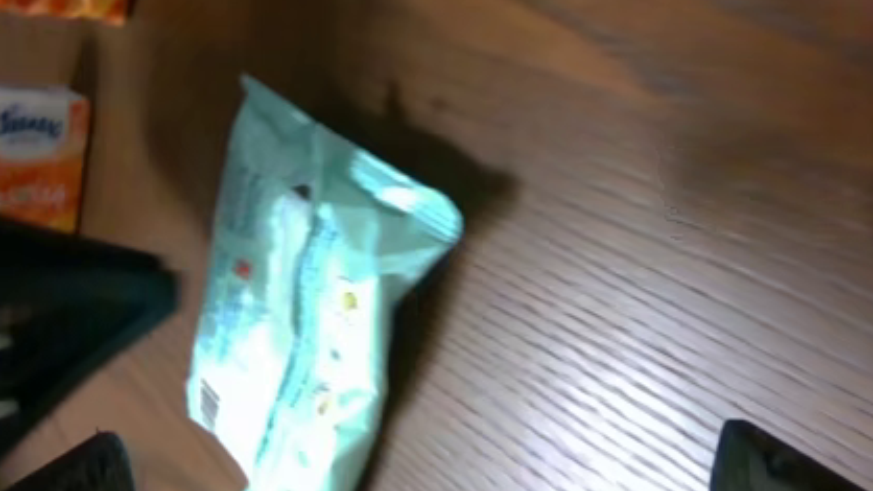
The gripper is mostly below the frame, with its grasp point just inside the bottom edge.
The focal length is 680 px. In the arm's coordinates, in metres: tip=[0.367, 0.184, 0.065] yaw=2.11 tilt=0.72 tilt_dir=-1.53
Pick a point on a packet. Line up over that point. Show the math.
Packet: at (13, 130)
Where the gripper would land: (612, 365)
Gap right in the picture ≈ -0.230 m
Gap up in the picture ≈ 0.057 m
Picture right, in the arm's axes = (cos(yaw), sin(yaw)) = (cos(2.11), sin(2.11)) = (-0.513, 0.858)
Picture up, in the arm's axes = (-sin(yaw), cos(yaw)) = (-0.858, -0.513)
Move = gap right · picture right + gap up · picture up = -0.230 · (-0.513, 0.858) + 0.057 · (-0.858, -0.513) = (0.069, -0.227) m
Goal = tip + move = (0.367, 0.184) + (0.069, -0.227) = (0.436, -0.043) m
Distance to move = √(0.069² + (-0.227)²) = 0.237 m
Already lined up (within 0.02 m)? 0.237 ≥ 0.02, so no
